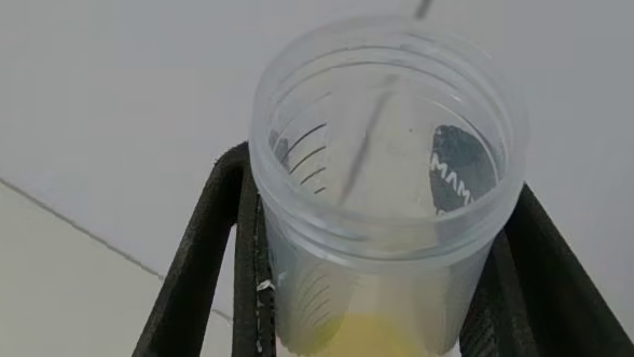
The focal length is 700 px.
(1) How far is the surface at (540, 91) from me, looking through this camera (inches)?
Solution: 12.0 inches
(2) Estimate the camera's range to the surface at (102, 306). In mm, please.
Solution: 499 millimetres
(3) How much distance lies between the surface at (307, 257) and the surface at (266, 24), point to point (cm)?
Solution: 26.4 centimetres
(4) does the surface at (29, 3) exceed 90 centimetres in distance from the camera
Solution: nope
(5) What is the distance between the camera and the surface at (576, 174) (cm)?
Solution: 32.0 centimetres
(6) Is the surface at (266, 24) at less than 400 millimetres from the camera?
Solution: yep
